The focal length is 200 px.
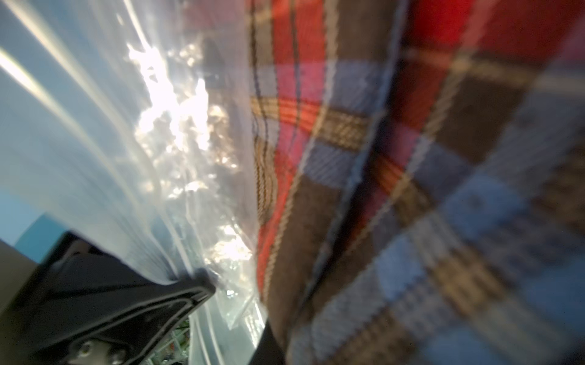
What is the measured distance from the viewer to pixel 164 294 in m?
0.112

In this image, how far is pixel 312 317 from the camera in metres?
0.062

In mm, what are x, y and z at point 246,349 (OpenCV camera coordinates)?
(-59, 215, 269)

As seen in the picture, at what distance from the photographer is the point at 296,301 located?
67 millimetres

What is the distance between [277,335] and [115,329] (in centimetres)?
10.9

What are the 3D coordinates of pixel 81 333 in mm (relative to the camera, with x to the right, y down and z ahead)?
(-103, 73, 100)

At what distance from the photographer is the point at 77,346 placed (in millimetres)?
102

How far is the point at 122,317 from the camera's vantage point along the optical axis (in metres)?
0.104

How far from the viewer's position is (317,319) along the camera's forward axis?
0.061m

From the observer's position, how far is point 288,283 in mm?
70

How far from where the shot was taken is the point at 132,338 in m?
0.120

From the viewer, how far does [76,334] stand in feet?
0.326

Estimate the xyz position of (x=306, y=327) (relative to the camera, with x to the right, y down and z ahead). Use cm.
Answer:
(0.5, 4.3, 6.2)
